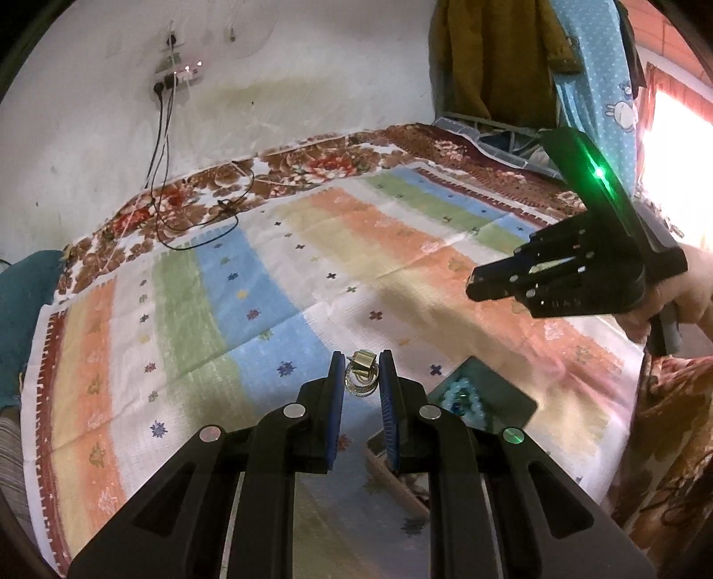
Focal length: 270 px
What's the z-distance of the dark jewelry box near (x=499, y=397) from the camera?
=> 235mm
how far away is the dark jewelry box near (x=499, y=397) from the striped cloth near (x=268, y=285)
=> 371mm
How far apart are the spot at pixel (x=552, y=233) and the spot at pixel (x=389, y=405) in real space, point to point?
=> 204mm
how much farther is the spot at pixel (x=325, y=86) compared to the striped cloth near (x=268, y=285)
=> 380mm
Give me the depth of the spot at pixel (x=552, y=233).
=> 187mm
